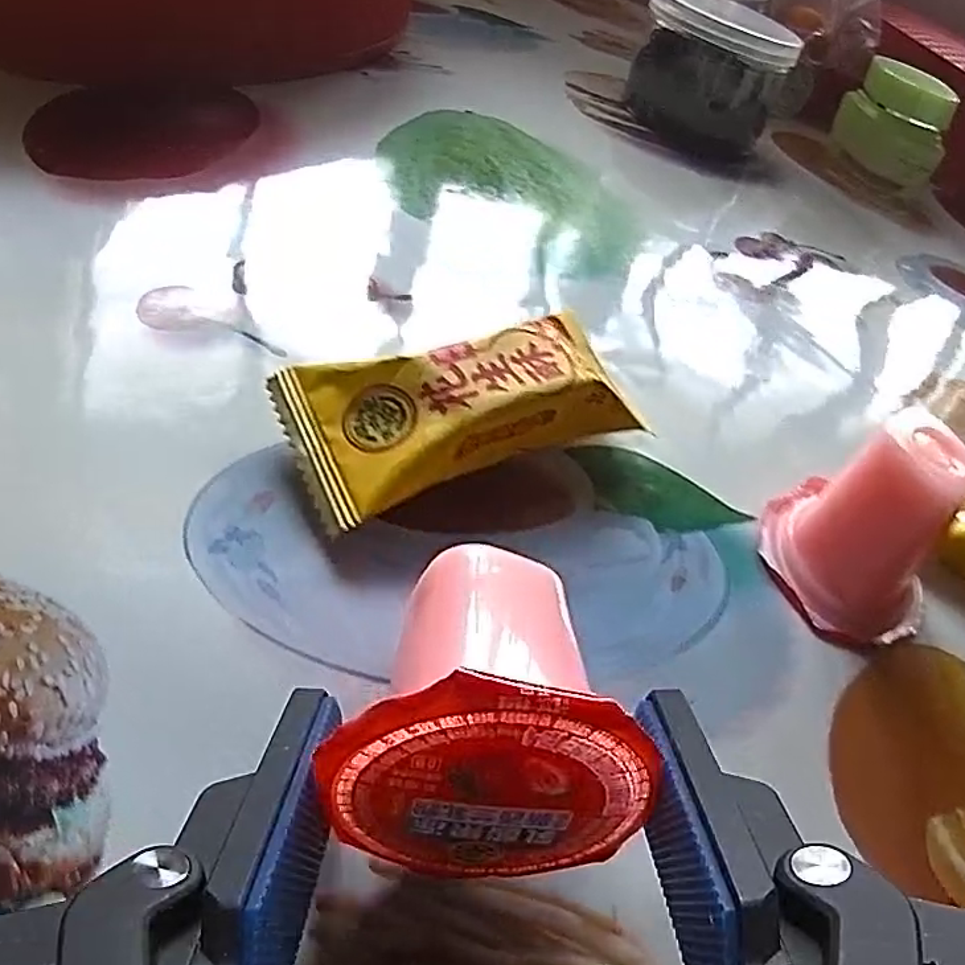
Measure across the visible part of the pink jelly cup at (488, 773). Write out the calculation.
True size ≈ 4.0 cm
Edge pixels: (429, 874), (573, 630)
Size in the image = √((573 - 429)² + (874 - 630)²) = 283 px
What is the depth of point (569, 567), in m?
0.163
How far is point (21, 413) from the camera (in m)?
0.154
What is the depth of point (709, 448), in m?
0.196
